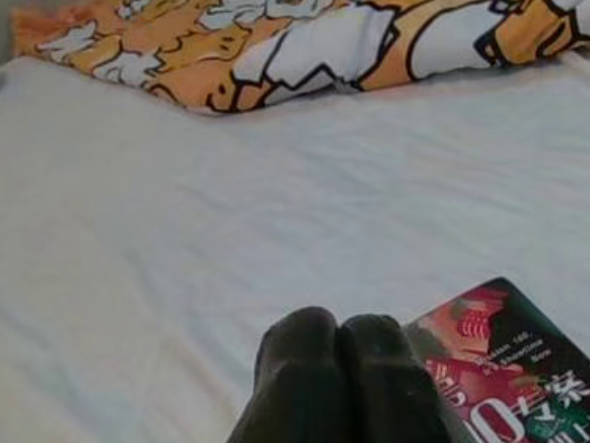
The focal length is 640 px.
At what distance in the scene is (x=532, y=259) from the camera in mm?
360

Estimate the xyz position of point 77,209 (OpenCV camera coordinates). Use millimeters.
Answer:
(-197, -10, 578)

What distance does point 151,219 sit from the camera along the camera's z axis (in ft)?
1.719

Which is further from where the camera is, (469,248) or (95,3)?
(95,3)

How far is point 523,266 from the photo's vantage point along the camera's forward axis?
35.8 centimetres

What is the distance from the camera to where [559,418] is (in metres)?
0.269

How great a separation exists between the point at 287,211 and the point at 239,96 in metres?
0.204

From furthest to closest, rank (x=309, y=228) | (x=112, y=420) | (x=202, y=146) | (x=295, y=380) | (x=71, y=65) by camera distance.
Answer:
1. (x=71, y=65)
2. (x=202, y=146)
3. (x=309, y=228)
4. (x=112, y=420)
5. (x=295, y=380)

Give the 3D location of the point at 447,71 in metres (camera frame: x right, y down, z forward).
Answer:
(0.131, -0.128, 0.560)

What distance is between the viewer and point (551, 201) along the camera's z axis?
1.294 ft

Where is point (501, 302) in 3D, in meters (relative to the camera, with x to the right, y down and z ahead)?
(0.103, 0.041, 0.317)

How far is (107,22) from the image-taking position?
1.040 meters

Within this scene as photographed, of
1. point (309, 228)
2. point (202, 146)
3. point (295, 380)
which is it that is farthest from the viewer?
point (202, 146)

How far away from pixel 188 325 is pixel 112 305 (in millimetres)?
75

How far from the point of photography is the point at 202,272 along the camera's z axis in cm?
44.2

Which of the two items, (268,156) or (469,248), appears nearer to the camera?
(469,248)

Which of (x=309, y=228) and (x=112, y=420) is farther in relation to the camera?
(x=309, y=228)

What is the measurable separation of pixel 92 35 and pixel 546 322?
0.900m

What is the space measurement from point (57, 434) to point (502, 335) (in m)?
0.248

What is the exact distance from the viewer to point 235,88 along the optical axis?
2.086 ft

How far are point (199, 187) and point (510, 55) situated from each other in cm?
27.4

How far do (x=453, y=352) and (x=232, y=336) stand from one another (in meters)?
0.135

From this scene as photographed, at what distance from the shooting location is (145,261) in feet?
1.560
